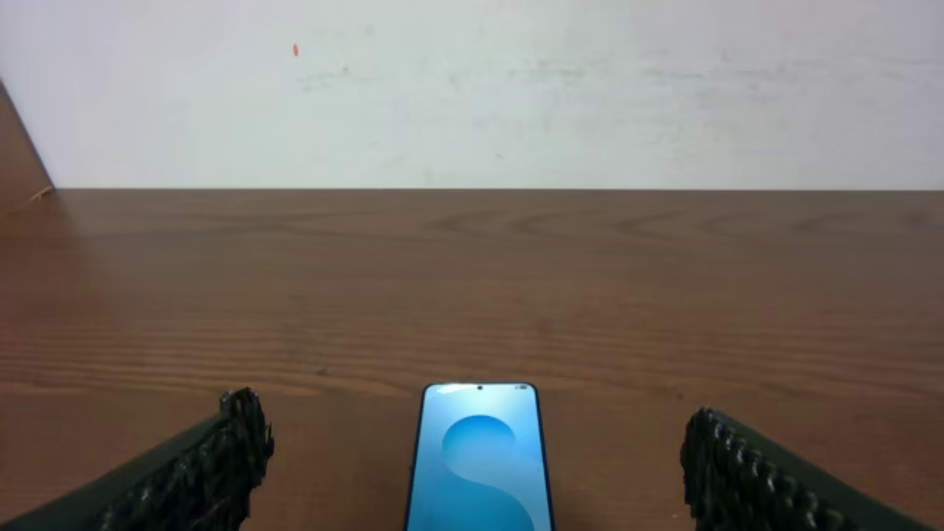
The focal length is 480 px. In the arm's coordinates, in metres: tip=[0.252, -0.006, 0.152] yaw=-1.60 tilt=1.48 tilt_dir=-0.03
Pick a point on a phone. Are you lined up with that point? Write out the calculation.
Phone: at (480, 484)
Spot straight below the gripper: below the image
Offset right in the image ≈ 0.004 m
Offset up in the image ≈ 0.096 m
Image right, in the arm's axes = (cos(yaw), sin(yaw)) = (cos(-1.60), sin(-1.60)) = (-0.029, -1.000)
Image up, in the arm's axes = (-sin(yaw), cos(yaw)) = (1.000, -0.029)
Move = offset right × image right + offset up × image up = 0.004 × (-0.029, -1.000) + 0.096 × (1.000, -0.029) = (0.096, -0.007) m
Target = tip + move = (0.252, -0.006) + (0.096, -0.007) = (0.348, -0.013) m
Distance to move = √(0.096² + (-0.007)²) = 0.096 m
Lined up (within 0.02 m)? 0.096 ≥ 0.02, so no
